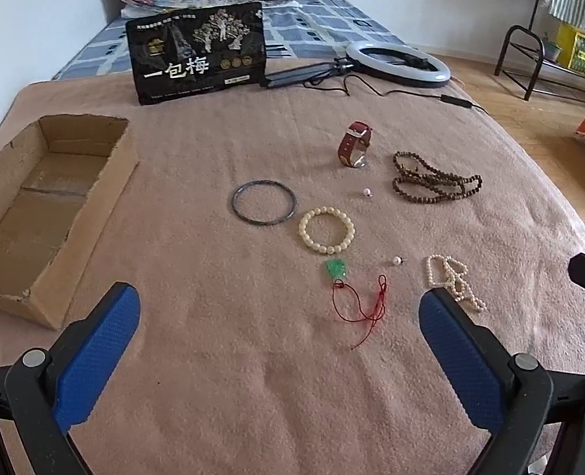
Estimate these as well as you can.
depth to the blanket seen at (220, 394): 24 centimeters
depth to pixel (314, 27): 89 centimeters
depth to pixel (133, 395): 23 centimeters
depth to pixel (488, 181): 43 centimeters
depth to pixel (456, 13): 155 centimeters
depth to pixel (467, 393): 8 centimeters
